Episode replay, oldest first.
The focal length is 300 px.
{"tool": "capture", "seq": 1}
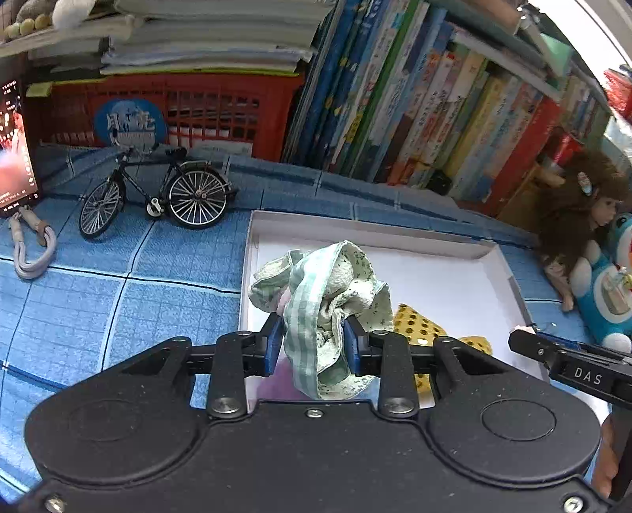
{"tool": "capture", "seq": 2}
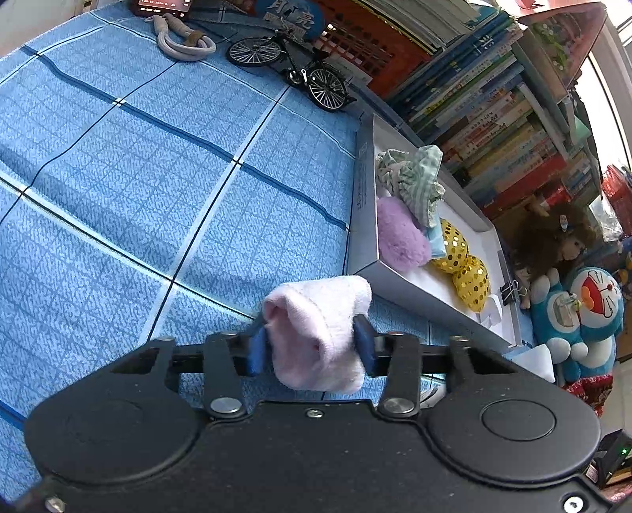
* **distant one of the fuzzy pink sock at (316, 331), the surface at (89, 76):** the surface at (89, 76)
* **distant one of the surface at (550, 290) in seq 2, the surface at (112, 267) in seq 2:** the surface at (550, 290) in seq 2
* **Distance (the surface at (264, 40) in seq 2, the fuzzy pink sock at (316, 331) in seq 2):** 35.0cm
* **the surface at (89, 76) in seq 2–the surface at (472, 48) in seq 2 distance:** 48.4cm
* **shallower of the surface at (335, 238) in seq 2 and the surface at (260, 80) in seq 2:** the surface at (335, 238) in seq 2
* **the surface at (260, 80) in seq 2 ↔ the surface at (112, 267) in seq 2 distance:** 25.9cm
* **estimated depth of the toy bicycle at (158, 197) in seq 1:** 26.8cm
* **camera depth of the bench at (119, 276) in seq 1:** 21.8cm
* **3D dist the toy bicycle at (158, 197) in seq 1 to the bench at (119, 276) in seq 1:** 9.2cm
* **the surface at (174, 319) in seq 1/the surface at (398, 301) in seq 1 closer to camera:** the surface at (174, 319) in seq 1
